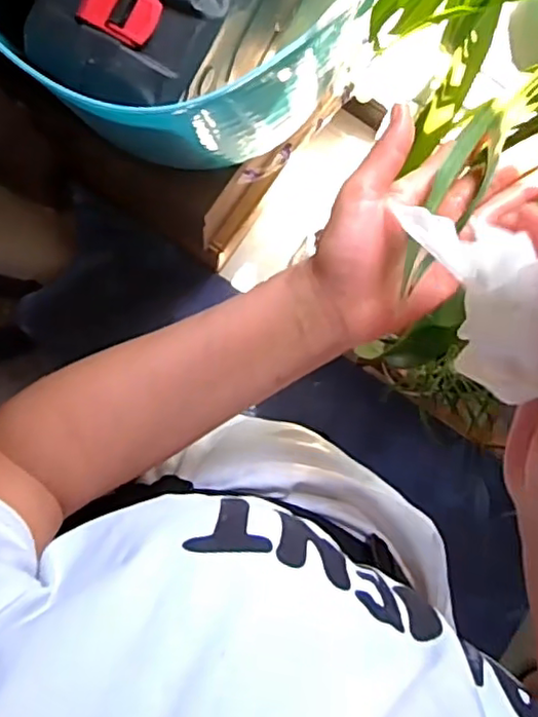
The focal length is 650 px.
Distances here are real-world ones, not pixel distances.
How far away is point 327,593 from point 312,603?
0.033ft

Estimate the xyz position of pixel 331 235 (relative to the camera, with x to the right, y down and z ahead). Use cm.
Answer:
(3.2, -6.4, 32.9)

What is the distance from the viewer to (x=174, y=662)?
0.22 m

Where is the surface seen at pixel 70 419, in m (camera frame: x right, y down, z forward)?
(-0.100, 0.030, 0.327)

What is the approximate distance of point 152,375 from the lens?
1.116 ft

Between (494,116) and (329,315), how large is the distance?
144 mm

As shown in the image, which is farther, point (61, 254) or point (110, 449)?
point (61, 254)

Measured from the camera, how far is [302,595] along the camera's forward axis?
0.26 metres

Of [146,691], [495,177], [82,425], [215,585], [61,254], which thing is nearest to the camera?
[146,691]

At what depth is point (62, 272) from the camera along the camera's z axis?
1222 millimetres

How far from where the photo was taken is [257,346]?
347 mm

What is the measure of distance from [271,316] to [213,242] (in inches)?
27.85

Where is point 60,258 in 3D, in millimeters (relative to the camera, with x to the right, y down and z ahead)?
(-390, -189, 1174)

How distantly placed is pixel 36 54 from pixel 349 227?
27.0cm

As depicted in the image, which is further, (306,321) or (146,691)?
(306,321)

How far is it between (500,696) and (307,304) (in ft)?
0.62

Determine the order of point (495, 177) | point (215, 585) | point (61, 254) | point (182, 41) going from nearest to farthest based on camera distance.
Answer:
1. point (215, 585)
2. point (495, 177)
3. point (182, 41)
4. point (61, 254)

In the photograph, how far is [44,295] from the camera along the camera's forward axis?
1.26m

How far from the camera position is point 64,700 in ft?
0.66

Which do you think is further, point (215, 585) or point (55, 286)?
point (55, 286)

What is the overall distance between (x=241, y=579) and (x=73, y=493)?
13.6 centimetres

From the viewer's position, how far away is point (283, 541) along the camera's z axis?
0.901 ft

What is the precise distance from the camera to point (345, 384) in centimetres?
134.5
